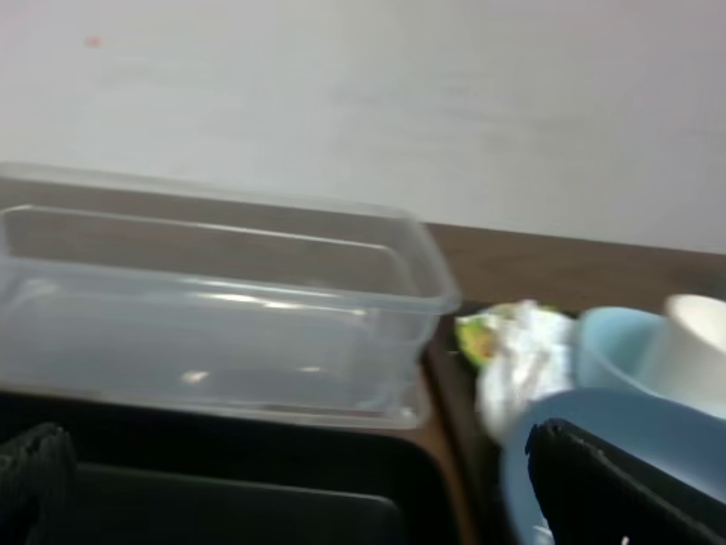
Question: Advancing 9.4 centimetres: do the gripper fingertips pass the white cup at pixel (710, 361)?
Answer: no

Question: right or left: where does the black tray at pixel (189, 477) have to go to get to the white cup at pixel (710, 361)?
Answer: right

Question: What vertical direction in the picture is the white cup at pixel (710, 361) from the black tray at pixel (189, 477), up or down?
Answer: up

